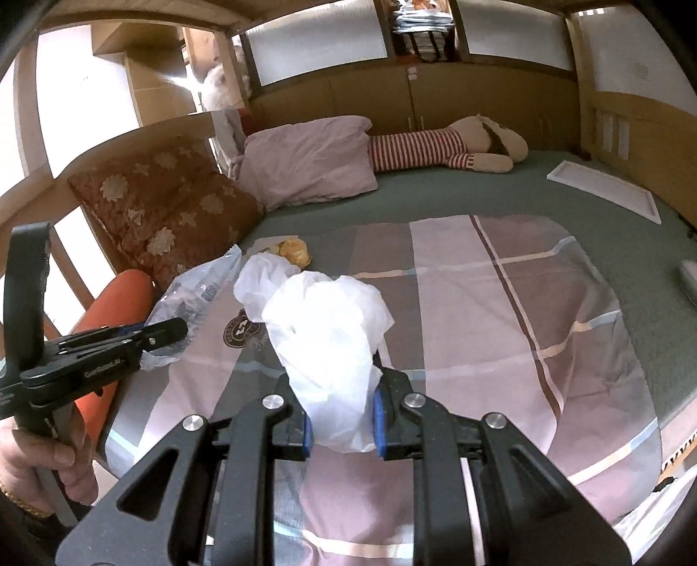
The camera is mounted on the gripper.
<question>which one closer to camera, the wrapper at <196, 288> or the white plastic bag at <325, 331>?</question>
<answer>the white plastic bag</answer>
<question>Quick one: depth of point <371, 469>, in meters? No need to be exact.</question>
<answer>roughly 0.22 m</answer>
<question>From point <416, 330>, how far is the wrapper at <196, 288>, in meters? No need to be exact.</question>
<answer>roughly 0.28 m</answer>
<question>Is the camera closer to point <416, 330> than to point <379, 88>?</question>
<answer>yes</answer>
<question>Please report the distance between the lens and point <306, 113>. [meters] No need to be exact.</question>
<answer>roughly 1.17 m</answer>
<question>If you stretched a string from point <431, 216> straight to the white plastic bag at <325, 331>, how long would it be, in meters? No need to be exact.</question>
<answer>roughly 0.59 m</answer>
